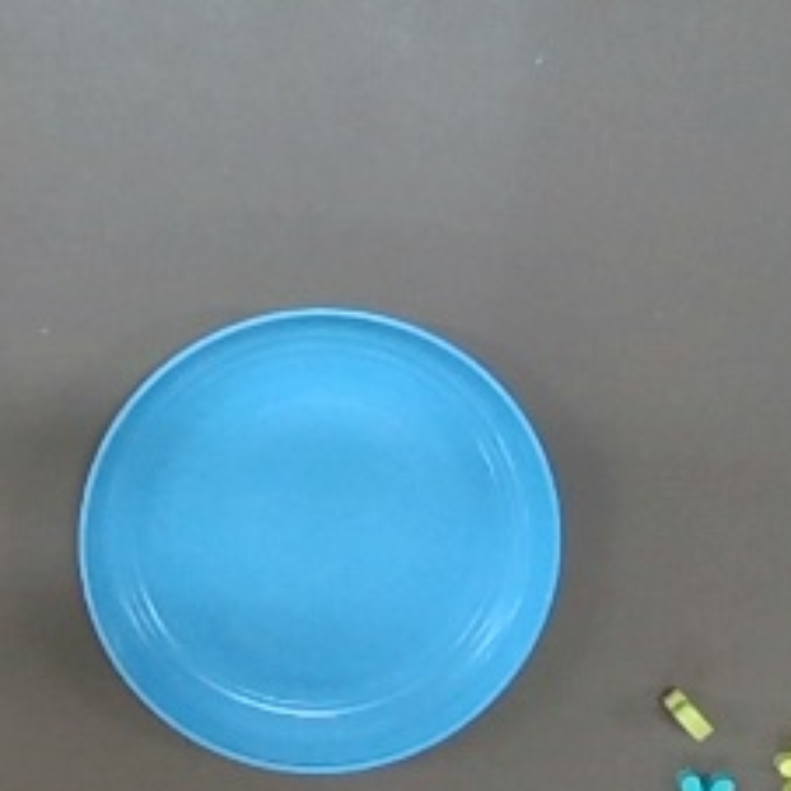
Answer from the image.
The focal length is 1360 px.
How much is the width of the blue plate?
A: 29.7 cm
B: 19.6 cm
B: 19.6 cm
